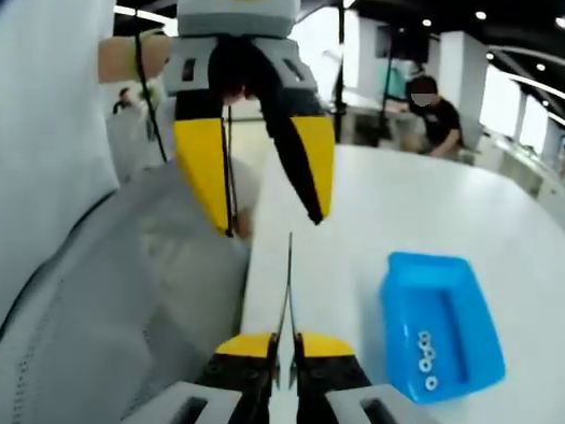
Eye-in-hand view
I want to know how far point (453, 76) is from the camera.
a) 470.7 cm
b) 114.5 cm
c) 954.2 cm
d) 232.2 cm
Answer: d
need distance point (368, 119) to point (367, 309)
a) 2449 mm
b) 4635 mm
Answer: a
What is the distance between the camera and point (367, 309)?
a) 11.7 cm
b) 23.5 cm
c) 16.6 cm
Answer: b
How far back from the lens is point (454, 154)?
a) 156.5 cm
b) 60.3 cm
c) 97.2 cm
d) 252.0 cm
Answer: a
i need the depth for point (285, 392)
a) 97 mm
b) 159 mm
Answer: b
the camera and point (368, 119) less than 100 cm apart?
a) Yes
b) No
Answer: b
